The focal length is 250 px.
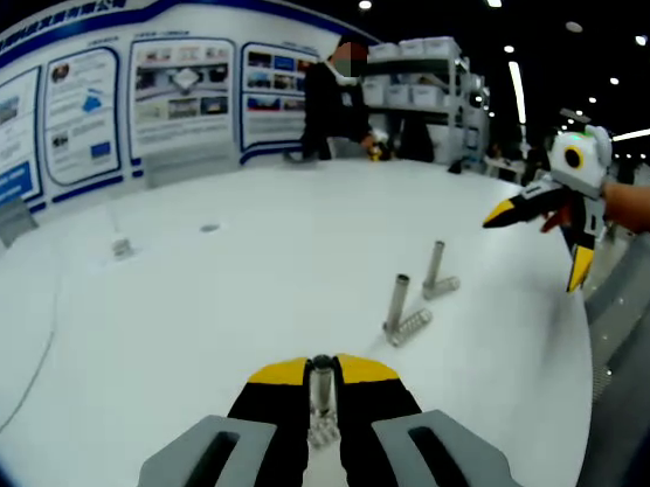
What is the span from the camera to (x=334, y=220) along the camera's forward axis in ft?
1.521

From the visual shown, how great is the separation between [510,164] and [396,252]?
526.5 cm

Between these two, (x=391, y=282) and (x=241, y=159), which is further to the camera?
(x=241, y=159)

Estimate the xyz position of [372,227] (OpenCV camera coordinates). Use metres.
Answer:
(0.084, -0.029, 0.434)

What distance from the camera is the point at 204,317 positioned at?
215mm

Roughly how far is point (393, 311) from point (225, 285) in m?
0.184

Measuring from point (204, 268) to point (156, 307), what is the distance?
0.091 m

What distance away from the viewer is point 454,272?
300 millimetres

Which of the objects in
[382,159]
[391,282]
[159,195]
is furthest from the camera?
[382,159]

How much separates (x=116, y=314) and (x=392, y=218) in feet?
1.561

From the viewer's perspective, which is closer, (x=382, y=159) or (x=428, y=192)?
(x=428, y=192)

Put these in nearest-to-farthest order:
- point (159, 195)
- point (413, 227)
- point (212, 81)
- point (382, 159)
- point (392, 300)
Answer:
point (392, 300) < point (413, 227) < point (159, 195) < point (382, 159) < point (212, 81)

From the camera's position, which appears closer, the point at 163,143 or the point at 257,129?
the point at 163,143

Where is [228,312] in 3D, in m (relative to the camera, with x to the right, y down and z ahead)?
(-0.094, 0.068, 0.225)

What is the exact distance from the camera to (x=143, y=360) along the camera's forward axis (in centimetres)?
15.4

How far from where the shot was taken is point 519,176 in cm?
380.6

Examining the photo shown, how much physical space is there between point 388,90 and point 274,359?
2.936 meters

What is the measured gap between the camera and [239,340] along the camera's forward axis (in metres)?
0.193

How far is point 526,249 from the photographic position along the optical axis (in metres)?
0.365

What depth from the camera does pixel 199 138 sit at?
1.734 meters

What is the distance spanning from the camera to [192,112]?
5.239 feet

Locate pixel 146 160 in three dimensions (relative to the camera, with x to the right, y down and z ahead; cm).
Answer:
(-67.3, -31.5, 72.6)

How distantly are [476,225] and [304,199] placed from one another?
0.404 m
